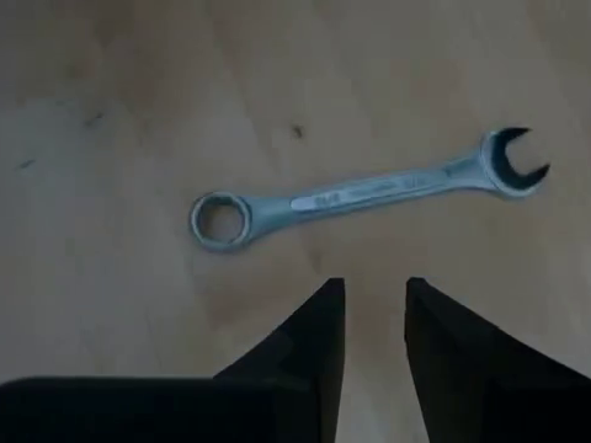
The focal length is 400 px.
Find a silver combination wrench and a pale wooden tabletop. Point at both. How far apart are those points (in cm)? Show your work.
Silver combination wrench: pixel (362, 195), depth: about 15.5 cm
Pale wooden tabletop: pixel (85, 74), depth: about 15.0 cm
Gap across the image: about 11.5 cm
Depth gap = 15.5 - 15.0 = 0.5 cm
Total distance = sqrt(gap across the image^2 + depth gap^2) = sqrt(11.5^2 + 0.5^2) = 11.5 cm
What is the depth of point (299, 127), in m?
0.156
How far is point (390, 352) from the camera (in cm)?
15.0
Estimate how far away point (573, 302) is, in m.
0.159
